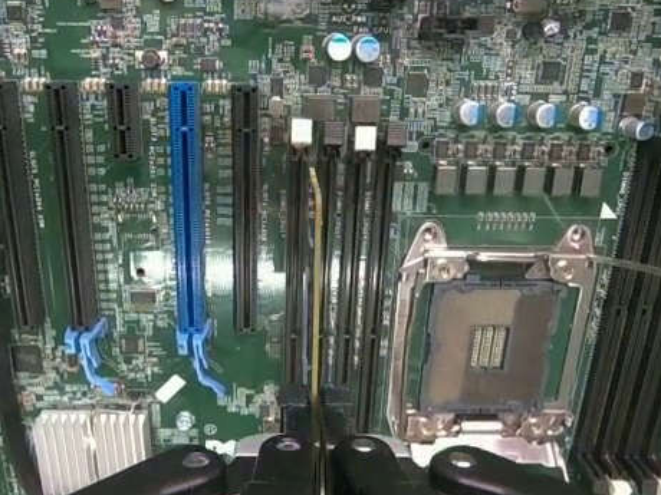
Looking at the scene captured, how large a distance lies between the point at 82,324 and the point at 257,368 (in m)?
0.069

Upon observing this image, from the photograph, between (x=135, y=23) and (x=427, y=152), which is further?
(x=427, y=152)

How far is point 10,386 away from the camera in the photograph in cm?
21.4

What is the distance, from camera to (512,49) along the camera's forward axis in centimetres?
19.3

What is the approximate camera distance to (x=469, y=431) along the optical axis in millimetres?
238

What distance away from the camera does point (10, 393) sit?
215mm

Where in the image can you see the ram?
[315, 279]

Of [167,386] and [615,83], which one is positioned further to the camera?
[167,386]

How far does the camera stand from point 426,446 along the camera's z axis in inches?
9.28

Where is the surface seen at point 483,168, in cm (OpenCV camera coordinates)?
(5.3, -2.7, 19.9)

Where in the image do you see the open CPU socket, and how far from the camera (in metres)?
(490, 343), 0.231 metres

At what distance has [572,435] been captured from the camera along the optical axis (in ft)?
0.825

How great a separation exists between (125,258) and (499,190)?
137mm

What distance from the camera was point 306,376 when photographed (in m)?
0.226

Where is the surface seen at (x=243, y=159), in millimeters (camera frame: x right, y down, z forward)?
(-30, -30, 189)

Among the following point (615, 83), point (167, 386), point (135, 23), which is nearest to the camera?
point (135, 23)

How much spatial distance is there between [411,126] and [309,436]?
11.9 centimetres

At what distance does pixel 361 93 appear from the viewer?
19.3 cm

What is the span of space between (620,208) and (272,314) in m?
0.136
